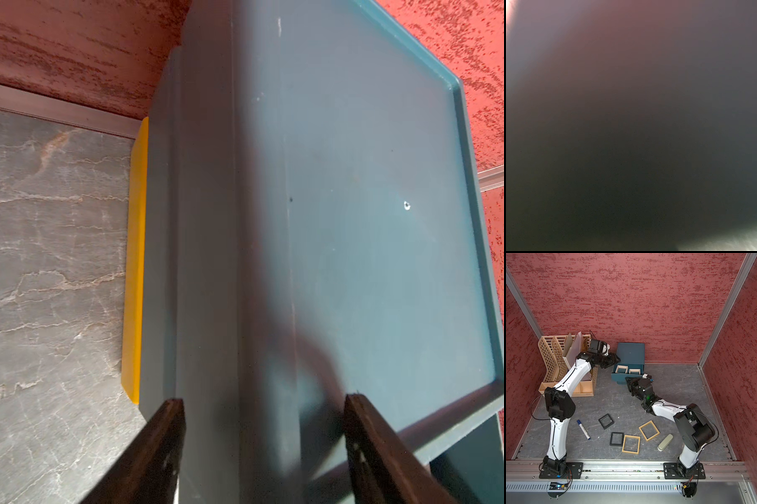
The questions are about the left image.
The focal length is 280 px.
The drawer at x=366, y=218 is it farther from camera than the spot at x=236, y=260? Yes.
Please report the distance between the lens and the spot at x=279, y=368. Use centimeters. Roughly 7.8 centimeters.
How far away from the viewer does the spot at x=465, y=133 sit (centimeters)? Roughly 18.5 centimeters.
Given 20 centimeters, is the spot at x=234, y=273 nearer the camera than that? Yes.
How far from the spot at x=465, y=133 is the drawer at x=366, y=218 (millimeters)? Roughly 131 millimeters.
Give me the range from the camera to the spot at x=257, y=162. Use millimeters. Roughly 88 millimeters.
